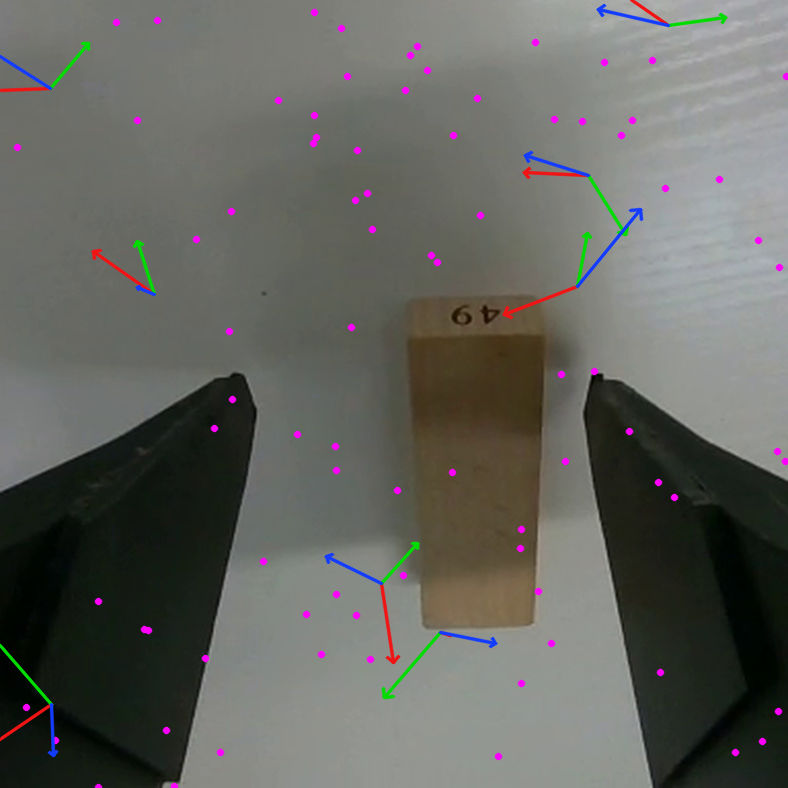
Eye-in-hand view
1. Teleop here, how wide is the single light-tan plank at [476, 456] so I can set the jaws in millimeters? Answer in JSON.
{"value_mm": 24}
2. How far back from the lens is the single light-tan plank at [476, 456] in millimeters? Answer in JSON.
{"value_mm": 150}
